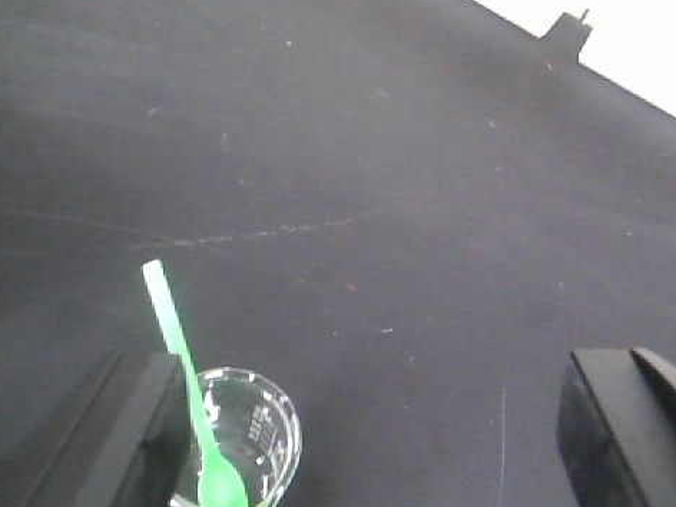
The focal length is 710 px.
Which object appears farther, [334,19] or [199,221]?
[334,19]

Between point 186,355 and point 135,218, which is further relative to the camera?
point 135,218

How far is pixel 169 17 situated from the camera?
44.2cm

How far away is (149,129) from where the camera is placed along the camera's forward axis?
390mm

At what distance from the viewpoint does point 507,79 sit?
47.4 centimetres

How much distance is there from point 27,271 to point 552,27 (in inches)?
14.69

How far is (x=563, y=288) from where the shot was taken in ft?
1.260

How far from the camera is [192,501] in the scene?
0.257 meters

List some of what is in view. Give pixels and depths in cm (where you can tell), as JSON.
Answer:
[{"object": "green spoon", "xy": [221, 483], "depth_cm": 25.8}, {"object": "beaker", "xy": [262, 444]}]

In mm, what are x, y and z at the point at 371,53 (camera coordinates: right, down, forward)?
(22, -132, 462)

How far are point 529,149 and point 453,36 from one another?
107 mm

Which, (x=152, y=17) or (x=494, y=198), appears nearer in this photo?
(x=494, y=198)

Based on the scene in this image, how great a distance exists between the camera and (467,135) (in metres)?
0.437

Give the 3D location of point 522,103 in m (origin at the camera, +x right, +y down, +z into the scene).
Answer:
(0.123, -0.100, 0.463)

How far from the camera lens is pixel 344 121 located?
1.387ft

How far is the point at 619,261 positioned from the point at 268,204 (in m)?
0.203

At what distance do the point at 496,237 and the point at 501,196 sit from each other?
0.031 meters

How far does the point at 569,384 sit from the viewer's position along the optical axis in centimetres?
11.0
